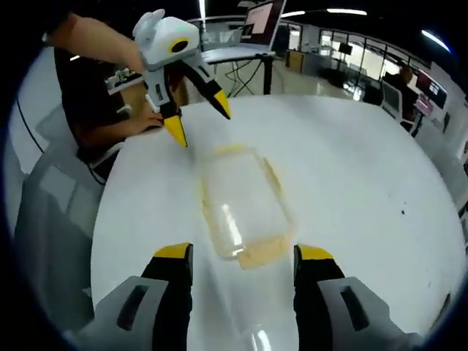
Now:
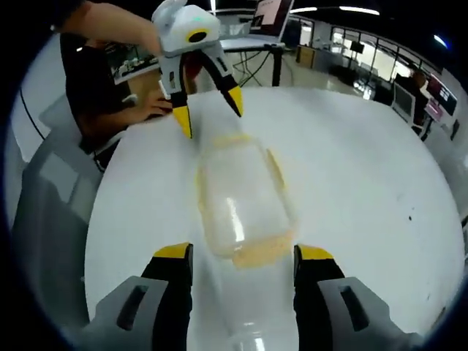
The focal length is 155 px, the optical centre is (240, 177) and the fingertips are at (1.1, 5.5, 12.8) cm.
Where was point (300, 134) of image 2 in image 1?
[293, 141]
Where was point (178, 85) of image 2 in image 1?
[166, 97]
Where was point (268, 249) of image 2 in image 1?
[270, 250]
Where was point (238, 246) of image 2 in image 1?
[241, 248]
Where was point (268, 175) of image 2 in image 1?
[265, 181]
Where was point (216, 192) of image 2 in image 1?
[216, 197]
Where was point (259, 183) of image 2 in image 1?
[257, 189]
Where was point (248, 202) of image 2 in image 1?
[247, 206]
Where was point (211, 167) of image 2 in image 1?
[210, 174]
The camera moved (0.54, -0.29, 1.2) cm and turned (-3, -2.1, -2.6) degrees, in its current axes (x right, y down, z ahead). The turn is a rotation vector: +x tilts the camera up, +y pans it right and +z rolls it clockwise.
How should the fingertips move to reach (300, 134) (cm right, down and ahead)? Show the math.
In image 1: (293, 141)
Lens distortion: small
With the camera's turn undone = (293, 141) rotated by (3, 2.1, 2.6) degrees = (302, 134)
Parallax in x = 302 − 300 = 2 px, too small to triangulate
Depth ≈ 27.7 cm
Right of the camera ≈ 11.7 cm
Down from the camera ≈ -8.3 cm
Offset = (right, down, depth) − fingertips = (11.7, -8.3, 27.7) − (1.1, 5.5, 12.8) = (10.6, -13.8, 14.9) cm
Between the fingers? no
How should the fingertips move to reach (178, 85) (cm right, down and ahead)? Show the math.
In image 1: (166, 97)
Lens distortion: too large to triangulate
Depth ≈ 17.0 cm
Right of the camera ≈ -8.3 cm
Down from the camera ≈ -12.3 cm
Offset = (right, down, depth) − fingertips = (-8.3, -12.3, 17.0) − (1.1, 5.5, 12.8) = (-9.4, -17.8, 4.2) cm
Between the fingers? no
